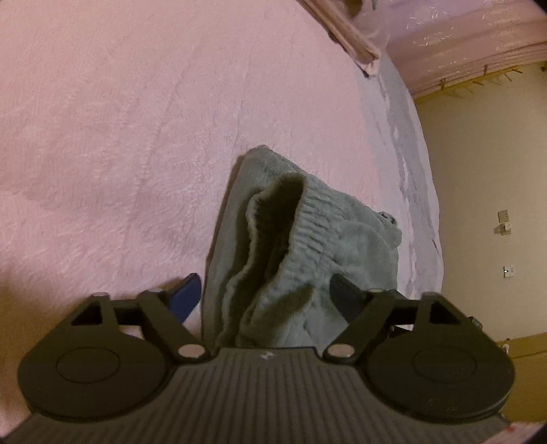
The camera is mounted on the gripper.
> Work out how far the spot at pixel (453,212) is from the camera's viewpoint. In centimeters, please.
160 cm
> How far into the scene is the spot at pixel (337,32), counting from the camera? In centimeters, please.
54 cm
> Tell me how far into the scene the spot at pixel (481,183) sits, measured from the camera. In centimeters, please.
145 cm
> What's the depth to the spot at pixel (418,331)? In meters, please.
0.06 m
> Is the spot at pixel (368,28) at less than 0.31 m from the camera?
No
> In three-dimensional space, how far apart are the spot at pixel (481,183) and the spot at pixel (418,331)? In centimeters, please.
212 cm
